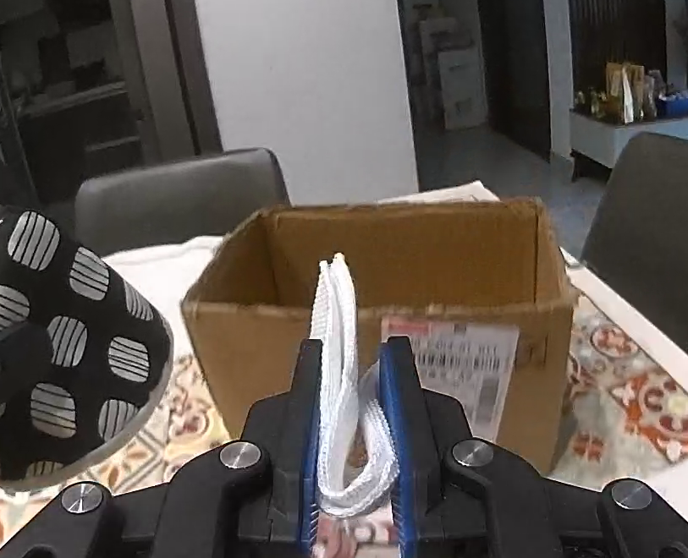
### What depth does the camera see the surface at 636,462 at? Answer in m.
Estimated at 0.316m.

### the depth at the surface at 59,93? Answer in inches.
About 123.5in from the camera.

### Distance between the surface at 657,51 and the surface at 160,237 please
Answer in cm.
Straight line: 275.5cm.

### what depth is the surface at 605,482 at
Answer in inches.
That's 12.2in.

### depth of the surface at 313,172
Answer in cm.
Estimated at 159.0cm.

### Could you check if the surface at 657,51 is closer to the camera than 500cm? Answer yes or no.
Yes.

